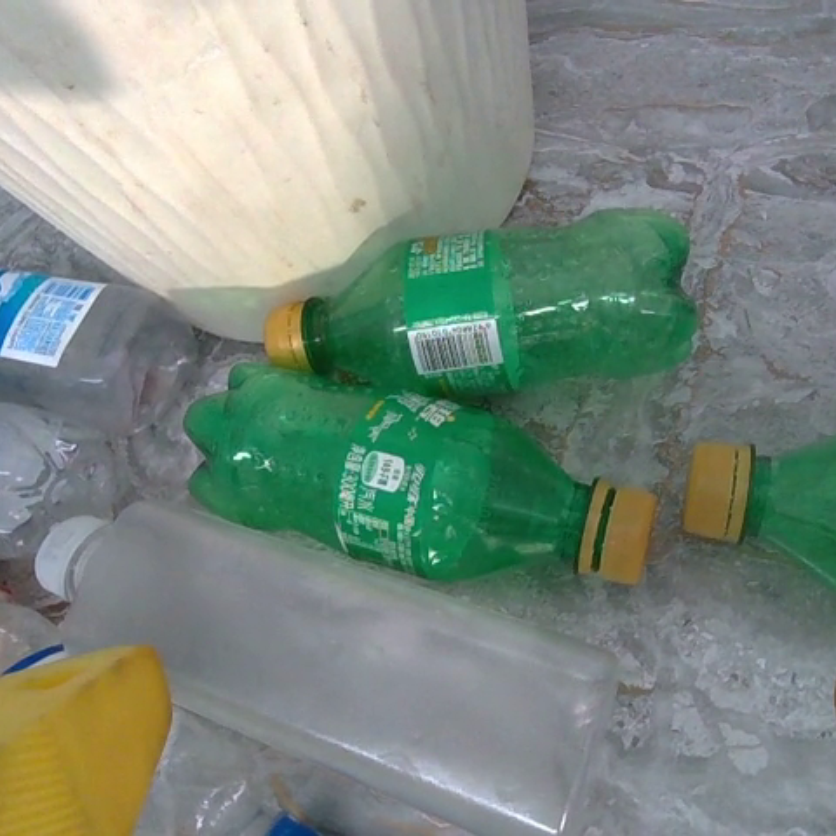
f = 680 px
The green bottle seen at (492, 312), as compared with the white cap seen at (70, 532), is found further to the right in the image.
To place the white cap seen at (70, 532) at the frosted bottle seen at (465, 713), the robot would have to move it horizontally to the right in the image.
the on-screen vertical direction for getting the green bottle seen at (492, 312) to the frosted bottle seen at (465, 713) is down
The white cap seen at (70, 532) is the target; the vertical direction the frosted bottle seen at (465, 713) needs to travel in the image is up.
